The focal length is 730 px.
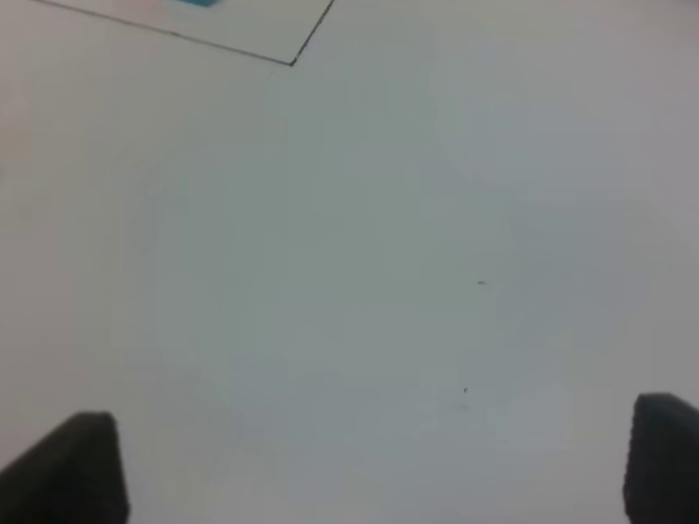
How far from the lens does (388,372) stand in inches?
16.02

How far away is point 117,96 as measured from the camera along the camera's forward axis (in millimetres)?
536

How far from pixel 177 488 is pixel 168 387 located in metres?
0.056

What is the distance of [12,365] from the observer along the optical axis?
1.273 feet

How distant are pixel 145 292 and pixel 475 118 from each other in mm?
282

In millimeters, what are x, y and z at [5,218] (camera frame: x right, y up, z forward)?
(-210, 27, 451)

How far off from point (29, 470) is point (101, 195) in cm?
40.0

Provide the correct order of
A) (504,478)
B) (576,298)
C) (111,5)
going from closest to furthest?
(504,478) → (576,298) → (111,5)

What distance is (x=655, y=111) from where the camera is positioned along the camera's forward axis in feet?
1.924

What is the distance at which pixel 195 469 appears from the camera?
0.361 m

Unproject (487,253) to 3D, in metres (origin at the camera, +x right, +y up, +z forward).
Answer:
(0.089, 0.005, 0.472)

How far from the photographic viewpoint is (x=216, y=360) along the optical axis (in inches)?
15.80

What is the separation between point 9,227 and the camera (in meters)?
0.447

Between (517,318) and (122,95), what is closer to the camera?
(517,318)

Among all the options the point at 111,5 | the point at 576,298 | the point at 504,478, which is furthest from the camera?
the point at 111,5

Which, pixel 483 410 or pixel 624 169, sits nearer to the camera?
pixel 483 410

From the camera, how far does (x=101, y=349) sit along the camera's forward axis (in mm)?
399

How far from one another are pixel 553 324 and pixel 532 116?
0.199 m

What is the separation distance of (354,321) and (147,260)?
130mm

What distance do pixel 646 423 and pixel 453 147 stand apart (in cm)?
43.9

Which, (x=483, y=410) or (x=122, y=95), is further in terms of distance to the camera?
(x=122, y=95)

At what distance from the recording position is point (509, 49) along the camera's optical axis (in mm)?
623

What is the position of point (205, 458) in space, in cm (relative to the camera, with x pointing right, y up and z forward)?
(-7.1, -9.7, 36.5)
